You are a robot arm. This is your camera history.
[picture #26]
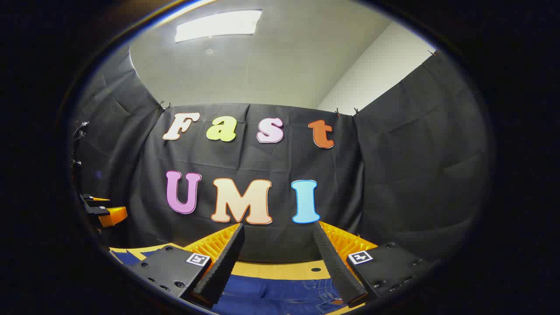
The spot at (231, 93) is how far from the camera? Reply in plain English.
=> Approximately 214.6 centimeters.
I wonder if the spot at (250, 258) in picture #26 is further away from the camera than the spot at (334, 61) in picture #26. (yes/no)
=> No
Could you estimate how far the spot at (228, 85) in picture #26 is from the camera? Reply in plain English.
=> Its depth is about 195.5 centimeters.
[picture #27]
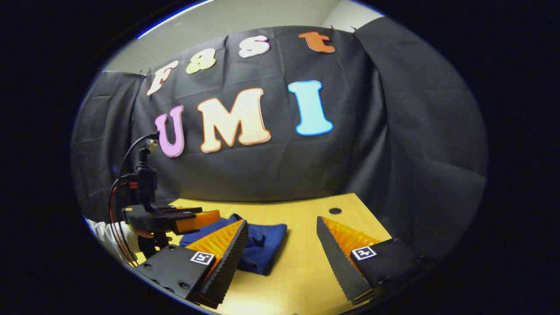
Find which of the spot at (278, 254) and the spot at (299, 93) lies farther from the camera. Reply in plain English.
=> The spot at (299, 93) is the more distant one.
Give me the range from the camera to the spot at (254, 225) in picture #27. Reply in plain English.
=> The depth is 47.8 centimeters.
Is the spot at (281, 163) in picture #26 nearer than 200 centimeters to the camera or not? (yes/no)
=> Yes
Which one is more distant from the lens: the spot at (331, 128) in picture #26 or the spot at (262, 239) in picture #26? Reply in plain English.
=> That's the spot at (331, 128) in picture #26.
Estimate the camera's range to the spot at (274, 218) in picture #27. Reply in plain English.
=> The spot at (274, 218) in picture #27 sits about 55.4 centimeters away.
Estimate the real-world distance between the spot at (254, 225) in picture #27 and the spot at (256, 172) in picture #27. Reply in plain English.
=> Estimated: 28.9 centimeters.
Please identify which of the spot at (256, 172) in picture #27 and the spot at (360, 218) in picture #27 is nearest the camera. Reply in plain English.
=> That would be the spot at (360, 218) in picture #27.
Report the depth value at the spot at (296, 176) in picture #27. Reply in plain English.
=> I'd estimate 66.5 centimeters.
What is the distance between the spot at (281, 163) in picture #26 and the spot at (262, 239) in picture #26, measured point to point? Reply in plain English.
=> Around 52.4 centimeters, point to point.
